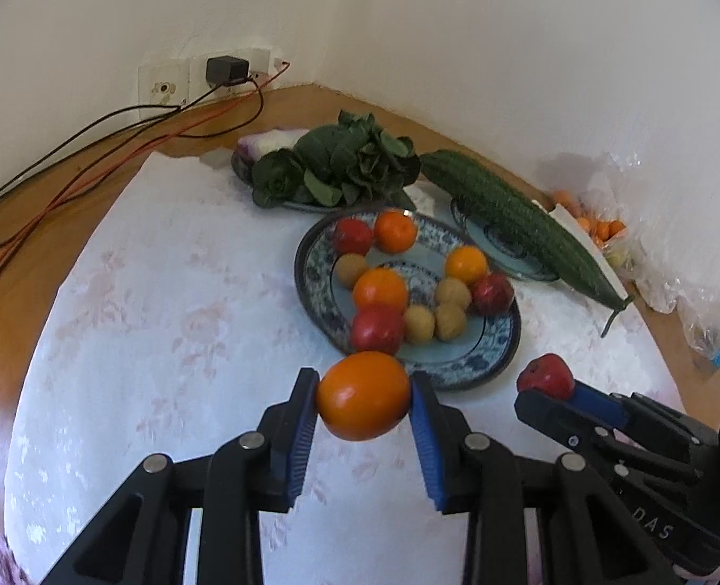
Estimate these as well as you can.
Measured from the camera, the surface at x=319, y=167 sits behind the surface at x=489, y=472 by 20.1 cm.
Measured from the camera, the surface at x=262, y=460 sits behind the surface at x=562, y=506 by 2.1 cm.
Measured from the camera, the surface at x=596, y=249 sits behind the surface at x=391, y=413 by 26.6 cm.
The z-distance from the camera to the surface at x=460, y=217 is 33.7 cm.
The estimated distance from the surface at x=262, y=460 to the surface at x=319, y=167 is 24.5 cm.
From the surface at x=460, y=217 to the surface at x=562, y=506 it is 32.0 cm.
